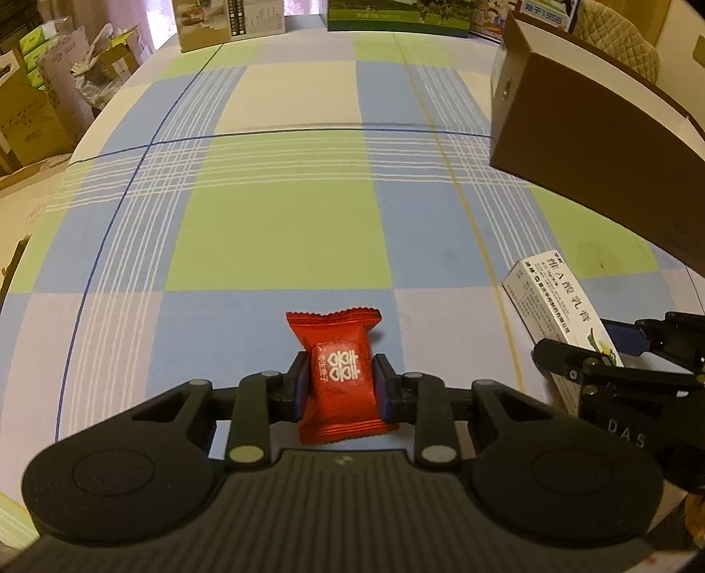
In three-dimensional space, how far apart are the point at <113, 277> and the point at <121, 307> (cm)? 2.9 cm
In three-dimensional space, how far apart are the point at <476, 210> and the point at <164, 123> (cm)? 33.2 cm
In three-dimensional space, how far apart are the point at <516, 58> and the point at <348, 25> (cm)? 35.8 cm
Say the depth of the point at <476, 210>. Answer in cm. 24.0 cm
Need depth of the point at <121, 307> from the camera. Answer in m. 0.186 m
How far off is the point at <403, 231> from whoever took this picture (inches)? 8.9 in
